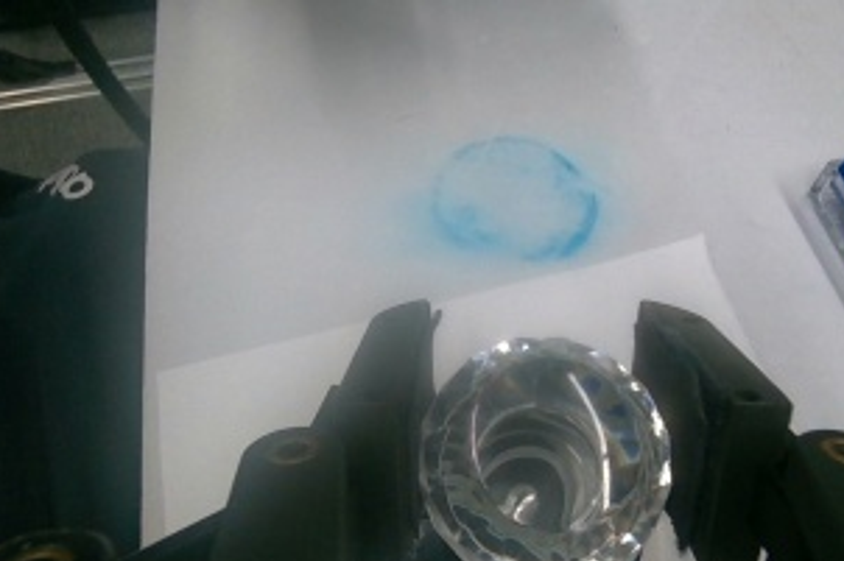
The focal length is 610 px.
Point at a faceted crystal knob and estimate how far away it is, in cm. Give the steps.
Location: (546, 450)
Edge pixels: (429, 416), (658, 514)
Span in the image = sqrt((658 - 429)^2 + (514 - 416)^2) = 249 px
Physical span ≈ 3.1 cm
Distance = focal length * physical span / span in the image = 610 * 3.1 / 249 = 7.6 cm
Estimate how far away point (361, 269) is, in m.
0.168
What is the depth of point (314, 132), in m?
0.190
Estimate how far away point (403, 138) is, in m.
0.189
